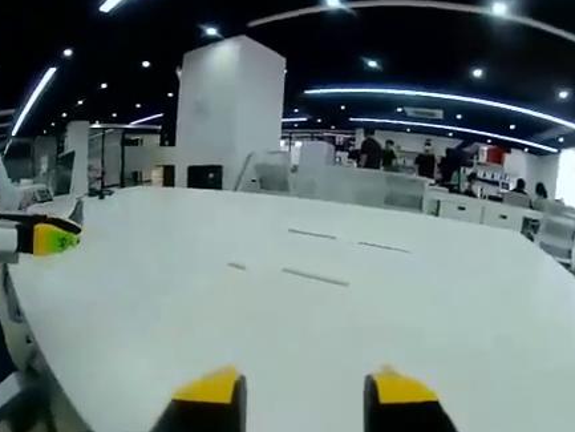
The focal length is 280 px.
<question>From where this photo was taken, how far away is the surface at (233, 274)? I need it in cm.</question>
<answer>Estimated at 39.3 cm.</answer>
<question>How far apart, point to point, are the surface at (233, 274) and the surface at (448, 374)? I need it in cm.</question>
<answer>The distance is about 30.5 cm.</answer>
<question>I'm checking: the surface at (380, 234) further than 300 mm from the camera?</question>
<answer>Yep.</answer>
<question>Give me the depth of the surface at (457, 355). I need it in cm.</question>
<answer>Looks like 20.6 cm.</answer>
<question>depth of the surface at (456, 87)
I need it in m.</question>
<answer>3.867 m or so.</answer>
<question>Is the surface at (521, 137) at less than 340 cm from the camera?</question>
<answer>Nope.</answer>
